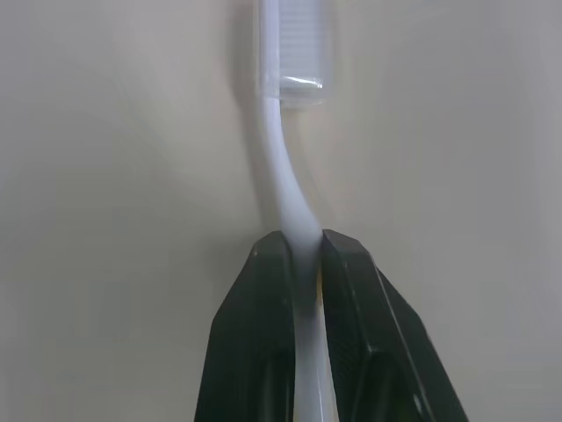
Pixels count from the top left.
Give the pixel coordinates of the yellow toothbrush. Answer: not in this picture
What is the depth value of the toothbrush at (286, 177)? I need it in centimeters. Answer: ~9.5 cm
